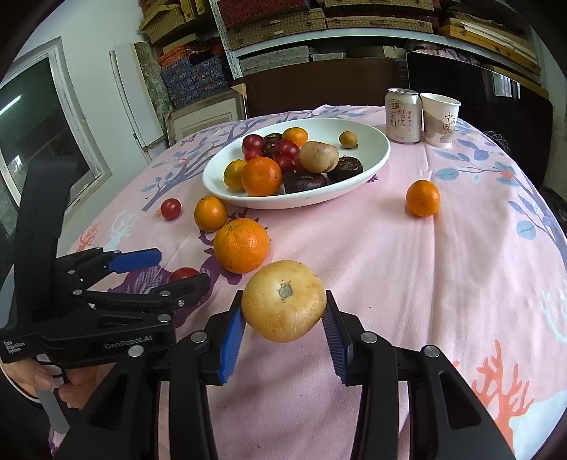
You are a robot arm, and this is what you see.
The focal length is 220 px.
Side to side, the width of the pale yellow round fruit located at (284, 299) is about 0.041 m.
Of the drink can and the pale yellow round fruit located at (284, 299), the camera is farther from the drink can.
